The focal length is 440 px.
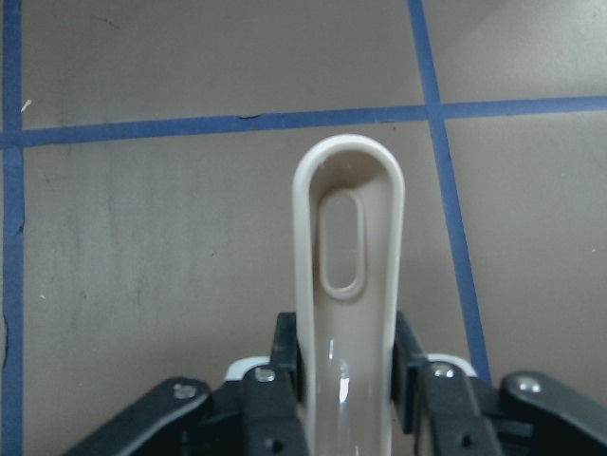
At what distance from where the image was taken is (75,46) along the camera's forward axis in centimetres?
25.3

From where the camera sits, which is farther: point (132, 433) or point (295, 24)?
point (295, 24)

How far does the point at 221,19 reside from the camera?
0.869ft

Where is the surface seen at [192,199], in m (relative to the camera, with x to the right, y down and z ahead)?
(-0.065, -0.015, 0.242)

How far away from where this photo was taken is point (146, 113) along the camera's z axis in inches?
9.80

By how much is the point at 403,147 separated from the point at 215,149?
0.108 meters

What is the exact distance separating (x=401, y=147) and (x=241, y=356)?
0.147 m

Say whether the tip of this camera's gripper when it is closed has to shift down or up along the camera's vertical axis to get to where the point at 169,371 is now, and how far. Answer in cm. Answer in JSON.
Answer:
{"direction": "down", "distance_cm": 3.4}

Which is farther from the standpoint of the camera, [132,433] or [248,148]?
[248,148]

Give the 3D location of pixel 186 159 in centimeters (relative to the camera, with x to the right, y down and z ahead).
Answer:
(-6.9, -3.7, 24.6)

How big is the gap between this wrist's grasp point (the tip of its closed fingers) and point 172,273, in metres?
0.113

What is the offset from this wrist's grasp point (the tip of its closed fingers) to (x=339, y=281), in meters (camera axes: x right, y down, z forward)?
(0.003, -0.010, 0.073)

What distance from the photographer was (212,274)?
0.769 feet

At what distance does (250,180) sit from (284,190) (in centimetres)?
1.9

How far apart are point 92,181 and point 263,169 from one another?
92 mm

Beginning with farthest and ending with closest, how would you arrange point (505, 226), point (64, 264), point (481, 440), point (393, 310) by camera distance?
point (505, 226), point (64, 264), point (393, 310), point (481, 440)

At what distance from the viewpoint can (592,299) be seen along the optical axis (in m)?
0.251

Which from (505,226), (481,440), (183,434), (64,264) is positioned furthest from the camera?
(505,226)

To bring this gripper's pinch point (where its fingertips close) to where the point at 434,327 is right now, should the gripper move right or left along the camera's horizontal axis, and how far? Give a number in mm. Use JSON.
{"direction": "right", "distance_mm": 55}

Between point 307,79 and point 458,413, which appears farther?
point 307,79

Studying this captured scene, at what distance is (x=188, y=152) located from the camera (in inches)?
9.71

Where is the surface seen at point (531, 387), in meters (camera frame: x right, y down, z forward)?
(0.051, 0.037, 0.102)

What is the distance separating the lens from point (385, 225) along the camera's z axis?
0.138m

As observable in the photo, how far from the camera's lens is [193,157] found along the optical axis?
24.6cm

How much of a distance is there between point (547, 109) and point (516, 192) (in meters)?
0.059

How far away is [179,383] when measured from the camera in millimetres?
105

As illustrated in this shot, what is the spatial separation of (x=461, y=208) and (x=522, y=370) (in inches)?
3.68
